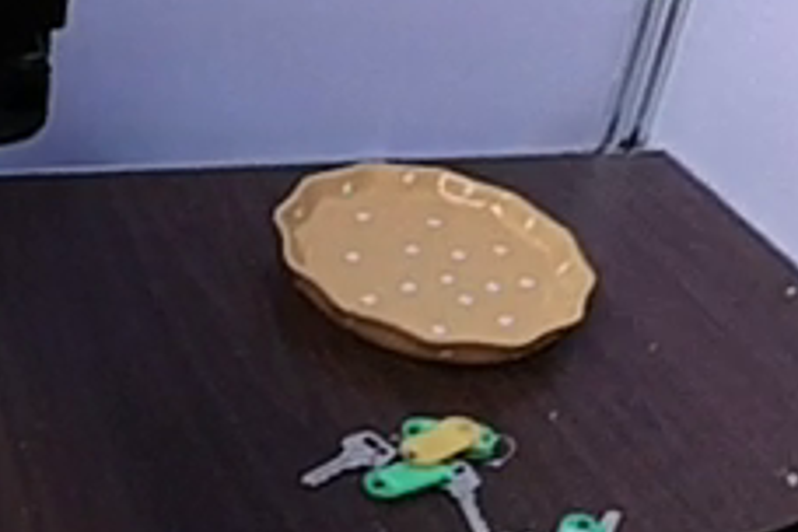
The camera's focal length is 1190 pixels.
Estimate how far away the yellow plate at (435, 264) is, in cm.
71.2
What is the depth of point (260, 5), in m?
0.838
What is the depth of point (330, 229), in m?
0.725
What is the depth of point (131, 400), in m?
0.577
